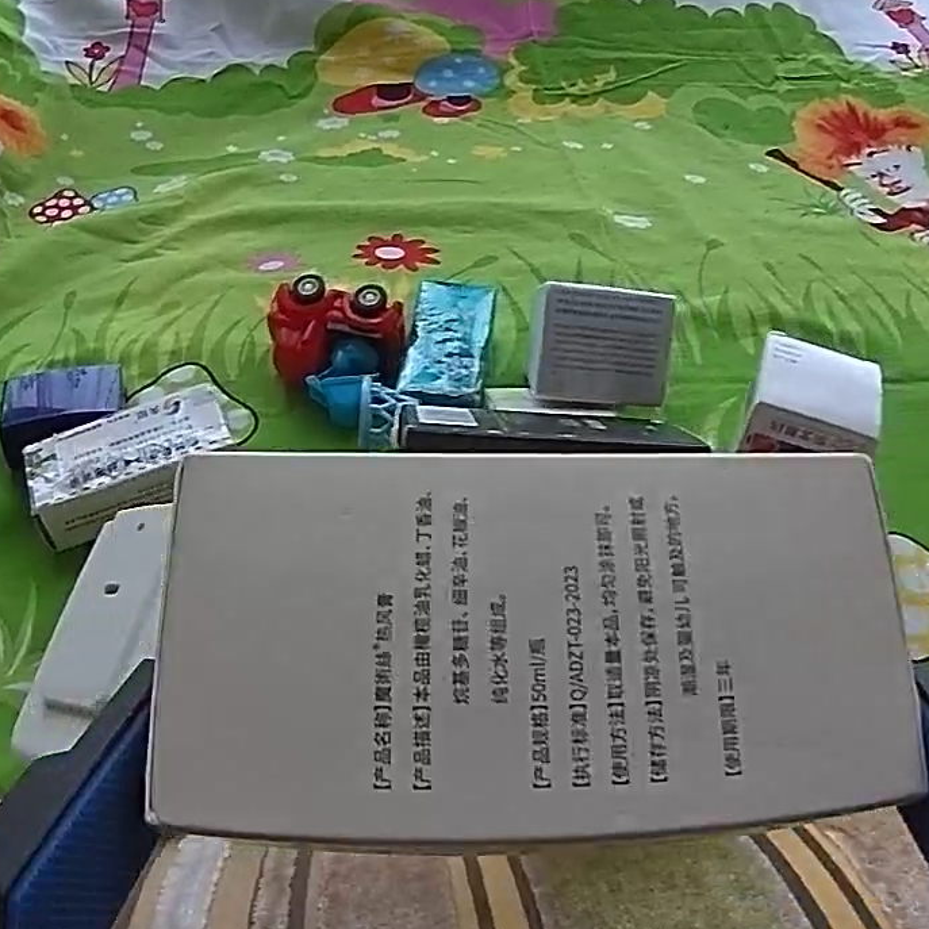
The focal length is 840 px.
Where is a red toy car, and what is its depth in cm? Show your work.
Pixel: (314, 321)
Endpoints: (270, 333), (405, 325)
Apparent size = sqrt((405 - 270)^2 + (333 - 325)^2) = 135 px
Actual size: about 5.3 cm
Depth = focal length * actual size / apparent size = 840 * 5.3 / 135 = 33.0 cm
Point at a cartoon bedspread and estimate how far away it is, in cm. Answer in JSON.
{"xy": [50, 138], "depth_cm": 41.4}
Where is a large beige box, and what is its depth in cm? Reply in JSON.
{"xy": [403, 651], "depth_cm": 9.2}
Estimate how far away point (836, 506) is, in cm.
10.4
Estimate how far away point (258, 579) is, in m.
0.10
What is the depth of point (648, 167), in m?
0.48
